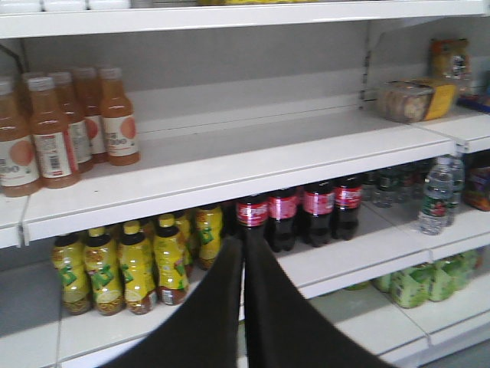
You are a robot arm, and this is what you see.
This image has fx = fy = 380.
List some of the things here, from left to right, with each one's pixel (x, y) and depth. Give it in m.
1. orange juice bottle: [49, 124], 0.668 m
2. orange juice bottle: [64, 90], 0.707 m
3. yellow bottle: [67, 251], 0.762 m
4. orange juice bottle: [86, 83], 0.774 m
5. yellow bottle: [100, 255], 0.756 m
6. orange juice bottle: [116, 110], 0.767 m
7. yellow bottle: [140, 294], 0.790 m
8. yellow bottle: [168, 244], 0.777 m
9. yellow bottle: [181, 221], 0.824 m
10. yellow bottle: [209, 220], 0.884 m
11. dark soda bottle: [252, 211], 0.919 m
12. dark soda bottle: [280, 235], 0.977 m
13. dark soda bottle: [318, 197], 0.956 m
14. dark soda bottle: [344, 222], 1.015 m
15. clear water bottle: [370, 177], 1.187 m
16. clear water bottle: [385, 192], 1.193 m
17. clear water bottle: [407, 170], 1.180 m
18. clear water bottle: [438, 186], 1.005 m
19. clear water bottle: [456, 165], 0.995 m

